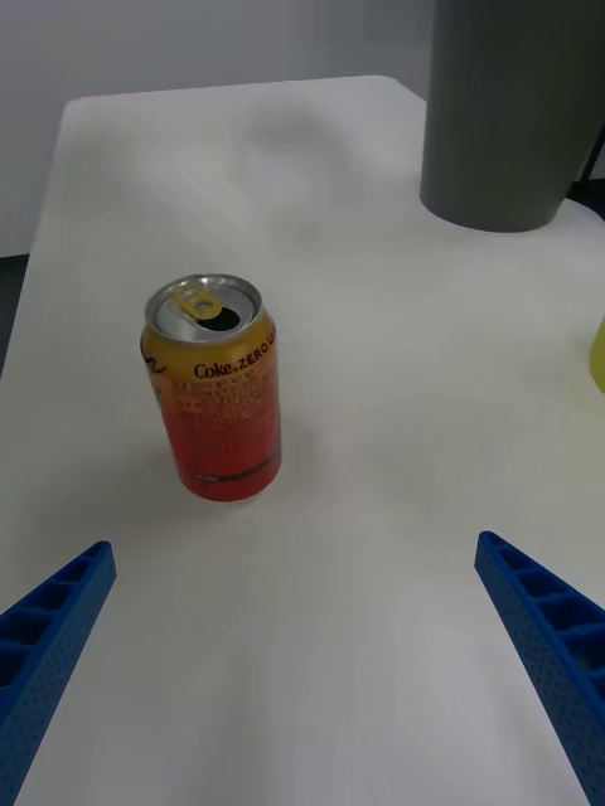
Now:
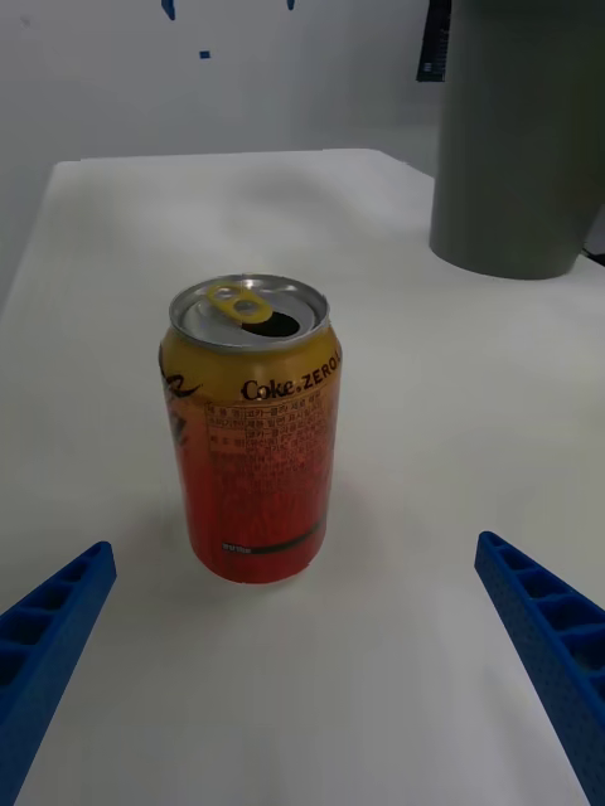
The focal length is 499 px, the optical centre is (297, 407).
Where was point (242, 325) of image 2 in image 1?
[198, 321]
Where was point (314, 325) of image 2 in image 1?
[251, 318]
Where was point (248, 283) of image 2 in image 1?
[206, 282]
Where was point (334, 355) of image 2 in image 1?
[266, 341]
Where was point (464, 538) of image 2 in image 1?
[391, 472]
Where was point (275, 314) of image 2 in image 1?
[223, 309]
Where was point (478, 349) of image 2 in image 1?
[441, 305]
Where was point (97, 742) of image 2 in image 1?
[110, 602]
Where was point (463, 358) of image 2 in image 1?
[426, 314]
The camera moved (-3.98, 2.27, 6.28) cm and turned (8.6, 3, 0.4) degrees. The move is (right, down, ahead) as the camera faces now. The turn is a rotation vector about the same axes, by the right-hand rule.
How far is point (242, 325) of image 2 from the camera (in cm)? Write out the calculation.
Match in image 1: (198, 321)
Lens distortion: small
Corrected for the turn = (198, 321) rotated by (-8.6, -3, -0.4) degrees = (172, 397)
Parallax in y = 397 - 325 = 72 px
Pixels from centre = 397 - 407 = -10 px
Depth = (focal length × move down - pixels from centre × move ahead) / parallax = (499 × 2.27 - (-10) × 6.28) / 72 = (1132.73 - (-62.8)) / 72 = 1195.53 / 72 = 16.6 cm
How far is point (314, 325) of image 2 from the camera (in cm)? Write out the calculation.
Match in image 1: (251, 318)
Lens distortion: small
Corrected for the turn = (251, 318) rotated by (-8.6, -3, -0.4) degrees = (225, 394)
Parallax in x = 225 - 314 = -89 px
Pixels from centre = 225 - 297 = -72 px
Depth = (focal length × move right - pixels from centre × move ahead) / parallax = (499 × (-3.98) - (-72) × 6.28) / (-89) = (-1986.02 - (-452.16)) / (-89) = -1533.86 / (-89) = 17.2 cm
